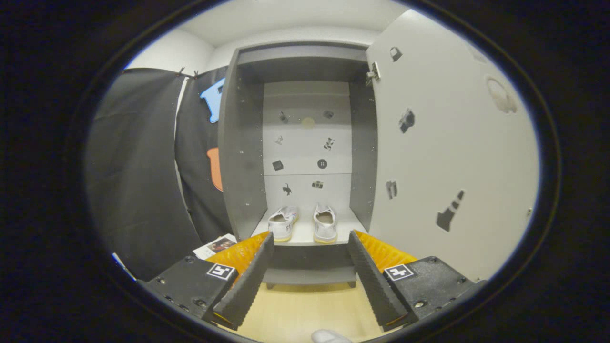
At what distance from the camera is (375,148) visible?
36.0cm

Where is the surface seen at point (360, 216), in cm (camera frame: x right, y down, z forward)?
(17.1, 17.1, 48.0)

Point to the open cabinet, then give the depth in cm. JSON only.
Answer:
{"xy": [245, 143], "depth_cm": 42.0}

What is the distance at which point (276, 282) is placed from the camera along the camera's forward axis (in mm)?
374

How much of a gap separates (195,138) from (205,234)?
71.9 centimetres

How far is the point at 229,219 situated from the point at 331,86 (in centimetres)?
65.5

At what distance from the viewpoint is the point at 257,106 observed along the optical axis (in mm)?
499

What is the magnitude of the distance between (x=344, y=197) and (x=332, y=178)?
0.354 feet

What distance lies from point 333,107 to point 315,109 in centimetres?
7.7

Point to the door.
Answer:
(443,157)

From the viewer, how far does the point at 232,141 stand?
13.46 inches

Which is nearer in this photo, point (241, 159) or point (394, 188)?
point (394, 188)

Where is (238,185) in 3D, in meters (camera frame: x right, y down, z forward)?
(-0.185, 0.038, 0.369)

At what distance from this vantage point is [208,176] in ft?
2.489

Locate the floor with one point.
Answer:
(305, 309)

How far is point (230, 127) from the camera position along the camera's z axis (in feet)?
1.080

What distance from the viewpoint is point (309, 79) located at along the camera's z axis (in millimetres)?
513

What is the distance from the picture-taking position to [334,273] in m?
0.420

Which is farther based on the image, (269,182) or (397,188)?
(269,182)

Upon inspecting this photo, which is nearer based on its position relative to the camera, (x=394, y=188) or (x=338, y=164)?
(x=394, y=188)

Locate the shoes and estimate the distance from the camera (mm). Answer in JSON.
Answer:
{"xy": [281, 226], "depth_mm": 363}
